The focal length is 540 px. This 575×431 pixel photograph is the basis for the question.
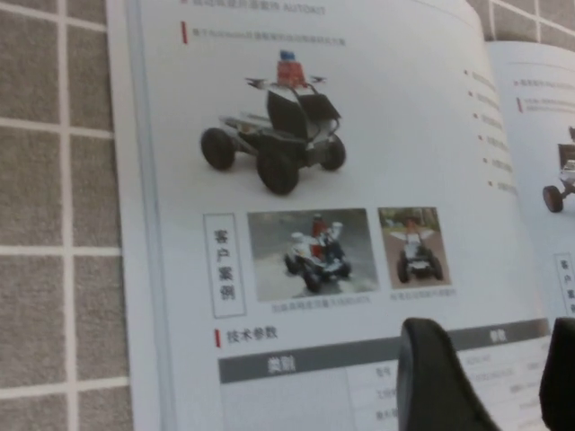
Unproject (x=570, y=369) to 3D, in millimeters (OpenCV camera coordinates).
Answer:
(55, 29, 106)

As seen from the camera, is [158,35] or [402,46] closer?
[158,35]

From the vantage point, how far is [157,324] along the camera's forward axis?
7.47 inches

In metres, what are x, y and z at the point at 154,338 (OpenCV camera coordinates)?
(-0.045, 0.040, 0.188)

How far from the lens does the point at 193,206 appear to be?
20.7 cm

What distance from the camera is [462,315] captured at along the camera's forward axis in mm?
239

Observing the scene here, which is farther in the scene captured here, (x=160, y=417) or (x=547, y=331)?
(x=547, y=331)

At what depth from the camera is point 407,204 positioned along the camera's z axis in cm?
24.3

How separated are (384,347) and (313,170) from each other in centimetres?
7.8

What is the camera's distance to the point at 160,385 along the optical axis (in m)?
0.18

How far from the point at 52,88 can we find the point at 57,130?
0.64 inches

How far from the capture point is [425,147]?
0.852 feet

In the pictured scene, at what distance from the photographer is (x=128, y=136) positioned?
205mm

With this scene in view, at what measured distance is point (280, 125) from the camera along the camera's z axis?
22.8cm

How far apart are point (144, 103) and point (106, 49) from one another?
25 mm

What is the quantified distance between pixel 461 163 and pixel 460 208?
25mm

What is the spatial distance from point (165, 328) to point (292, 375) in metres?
0.05

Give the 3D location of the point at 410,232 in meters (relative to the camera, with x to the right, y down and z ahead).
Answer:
(0.055, 0.004, 0.239)

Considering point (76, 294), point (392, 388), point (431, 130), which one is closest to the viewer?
point (76, 294)

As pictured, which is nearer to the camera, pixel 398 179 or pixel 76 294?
pixel 76 294

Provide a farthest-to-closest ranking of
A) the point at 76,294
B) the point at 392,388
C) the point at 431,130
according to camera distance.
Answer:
the point at 431,130 > the point at 392,388 > the point at 76,294

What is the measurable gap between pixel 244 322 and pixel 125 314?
4.2 centimetres

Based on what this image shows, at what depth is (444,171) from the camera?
26.1 cm
